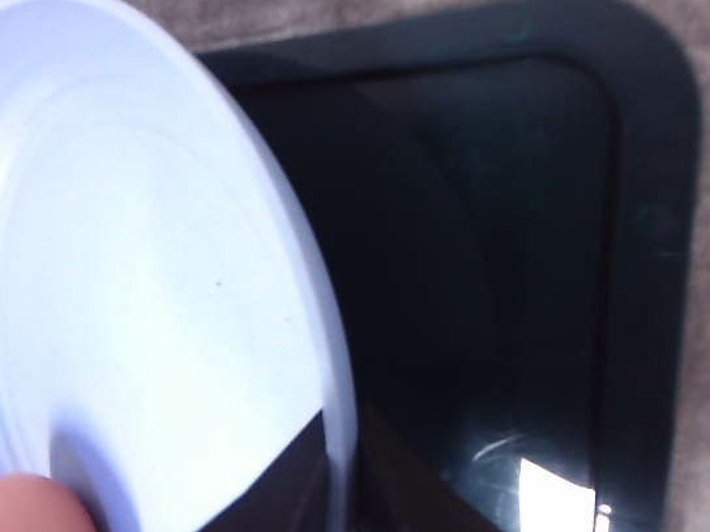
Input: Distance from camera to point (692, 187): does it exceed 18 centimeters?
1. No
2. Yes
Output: 1
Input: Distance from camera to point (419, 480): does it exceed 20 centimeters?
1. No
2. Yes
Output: 1
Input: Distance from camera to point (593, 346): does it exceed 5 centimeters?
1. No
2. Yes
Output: 2
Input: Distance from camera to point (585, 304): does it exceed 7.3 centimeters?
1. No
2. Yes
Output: 2
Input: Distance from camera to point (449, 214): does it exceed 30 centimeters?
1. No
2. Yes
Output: 1
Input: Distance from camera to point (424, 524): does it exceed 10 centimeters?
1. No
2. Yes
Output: 1
